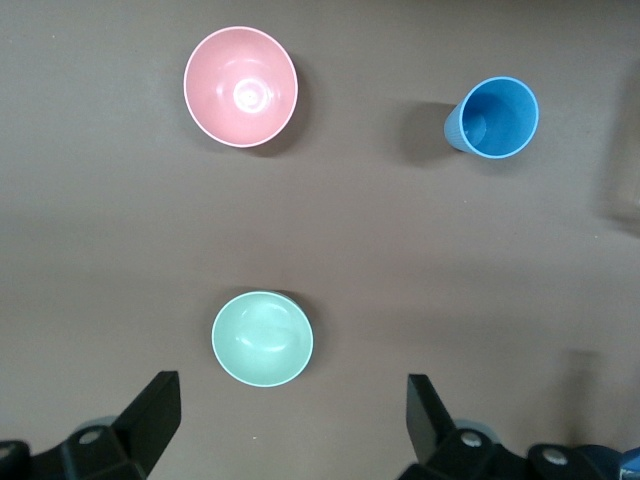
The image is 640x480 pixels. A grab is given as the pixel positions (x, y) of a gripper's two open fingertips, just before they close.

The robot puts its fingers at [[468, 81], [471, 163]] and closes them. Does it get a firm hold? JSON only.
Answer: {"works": true}

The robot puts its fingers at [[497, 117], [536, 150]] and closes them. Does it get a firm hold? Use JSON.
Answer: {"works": true}

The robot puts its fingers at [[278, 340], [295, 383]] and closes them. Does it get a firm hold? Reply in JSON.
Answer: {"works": true}

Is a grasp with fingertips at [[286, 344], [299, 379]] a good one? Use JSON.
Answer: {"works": true}

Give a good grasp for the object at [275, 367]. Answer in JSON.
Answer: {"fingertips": [[269, 331], [285, 388]]}

